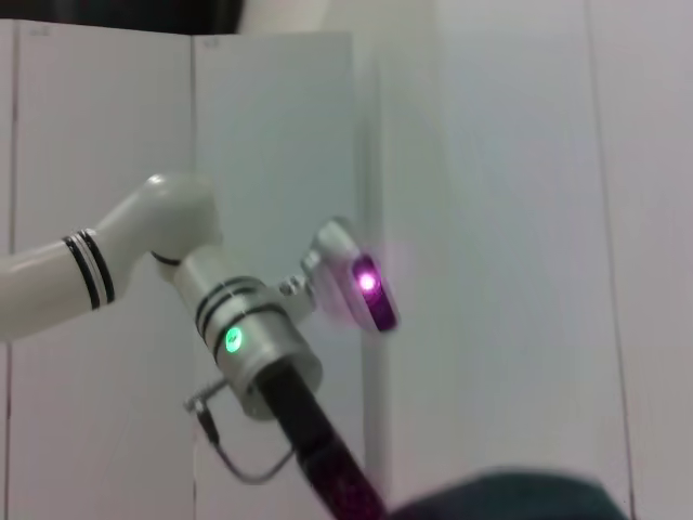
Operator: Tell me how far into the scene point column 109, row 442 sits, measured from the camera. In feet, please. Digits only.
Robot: 4.6
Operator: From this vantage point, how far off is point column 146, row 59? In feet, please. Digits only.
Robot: 4.9
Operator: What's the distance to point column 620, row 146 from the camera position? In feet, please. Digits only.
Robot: 2.1
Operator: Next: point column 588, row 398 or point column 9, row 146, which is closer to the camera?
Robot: point column 588, row 398
